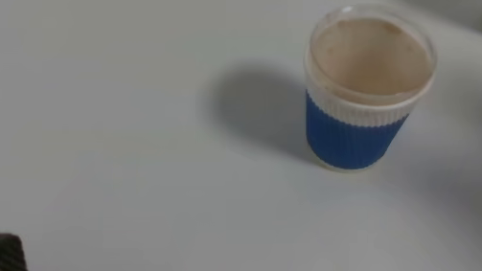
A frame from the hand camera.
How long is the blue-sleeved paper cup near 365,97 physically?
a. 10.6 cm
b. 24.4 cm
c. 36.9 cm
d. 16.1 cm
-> a. 10.6 cm
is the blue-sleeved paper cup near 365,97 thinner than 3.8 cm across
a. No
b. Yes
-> a. No
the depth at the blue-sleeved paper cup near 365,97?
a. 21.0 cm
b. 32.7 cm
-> b. 32.7 cm
